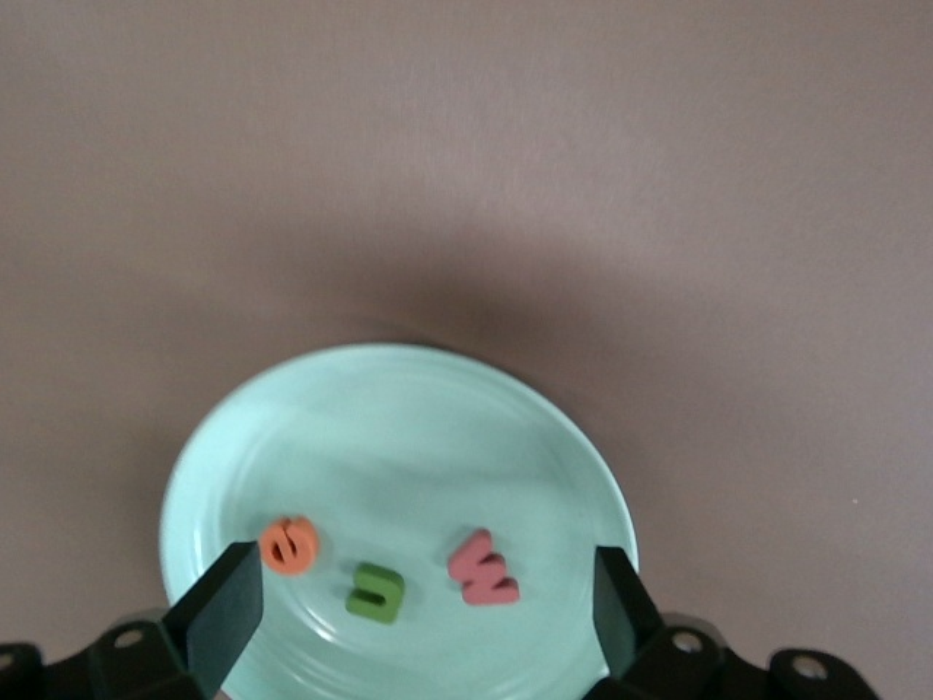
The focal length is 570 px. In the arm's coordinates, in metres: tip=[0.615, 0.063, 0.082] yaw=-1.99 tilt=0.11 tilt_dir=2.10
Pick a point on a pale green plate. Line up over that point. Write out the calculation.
Pale green plate: at (394, 423)
Going straight down, the gripper lands at: (455, 454)
Gap right in the image ≈ -0.025 m
Gap up in the image ≈ 0.014 m
Image right, in the arm's axes = (cos(yaw), sin(yaw)) = (cos(-1.99), sin(-1.99)) = (-0.407, -0.913)
Image up, in the arm's axes = (-sin(yaw), cos(yaw)) = (0.913, -0.407)
Move = gap right × image right + gap up × image up = -0.025 × (-0.407, -0.913) + 0.014 × (0.913, -0.407) = (0.023, 0.017) m
New position = tip + move = (0.615, 0.063) + (0.023, 0.017) = (0.638, 0.080) m
Length of the move = √(0.023² + 0.017²) = 0.029 m
Lined up already (within 0.02 m)? 0.029 ≥ 0.02, so no
